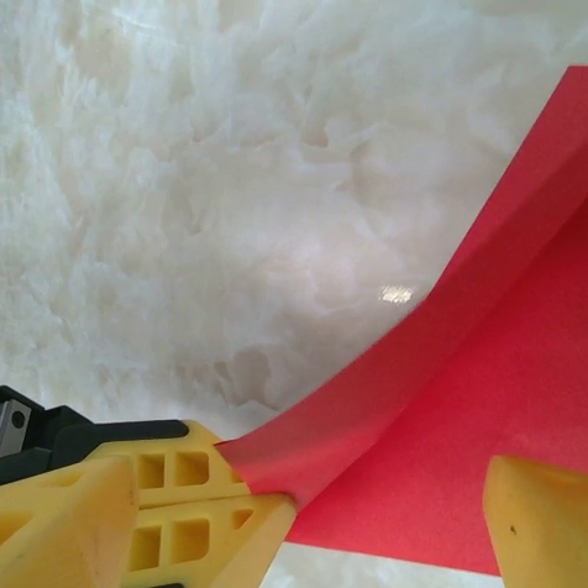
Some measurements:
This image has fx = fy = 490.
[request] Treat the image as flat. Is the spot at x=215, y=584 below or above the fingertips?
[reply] below
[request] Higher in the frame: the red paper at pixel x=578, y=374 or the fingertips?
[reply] the red paper at pixel x=578, y=374
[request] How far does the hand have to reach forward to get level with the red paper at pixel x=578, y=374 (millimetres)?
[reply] about 31 millimetres
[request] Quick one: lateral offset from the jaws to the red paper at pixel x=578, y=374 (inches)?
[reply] right by 2.6 inches
